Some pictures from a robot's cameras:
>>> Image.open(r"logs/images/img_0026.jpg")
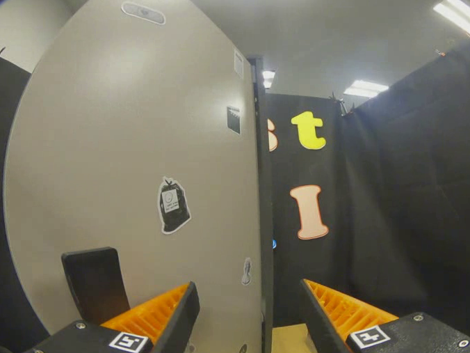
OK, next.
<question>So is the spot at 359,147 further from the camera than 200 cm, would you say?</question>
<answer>No.</answer>
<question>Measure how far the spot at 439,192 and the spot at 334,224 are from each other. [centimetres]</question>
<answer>59 cm.</answer>
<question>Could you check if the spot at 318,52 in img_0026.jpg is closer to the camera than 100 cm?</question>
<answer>No.</answer>
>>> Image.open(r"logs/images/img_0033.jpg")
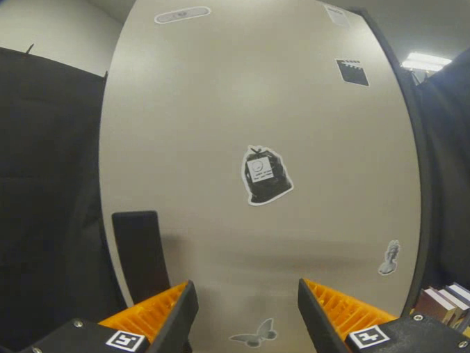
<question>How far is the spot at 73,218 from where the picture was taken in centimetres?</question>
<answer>80 cm.</answer>
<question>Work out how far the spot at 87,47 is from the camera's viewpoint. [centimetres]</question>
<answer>118 cm.</answer>
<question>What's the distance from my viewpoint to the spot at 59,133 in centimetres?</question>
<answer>80 cm.</answer>
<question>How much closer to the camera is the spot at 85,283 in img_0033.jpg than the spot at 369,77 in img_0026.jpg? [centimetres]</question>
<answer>178 cm.</answer>
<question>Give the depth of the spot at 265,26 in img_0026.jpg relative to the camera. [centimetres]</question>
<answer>181 cm.</answer>
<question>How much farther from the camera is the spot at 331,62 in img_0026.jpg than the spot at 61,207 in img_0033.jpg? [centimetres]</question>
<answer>157 cm.</answer>
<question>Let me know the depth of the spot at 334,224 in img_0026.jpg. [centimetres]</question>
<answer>107 cm.</answer>
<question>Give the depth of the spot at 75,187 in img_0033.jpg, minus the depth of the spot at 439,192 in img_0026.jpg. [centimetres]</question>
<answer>29 cm.</answer>
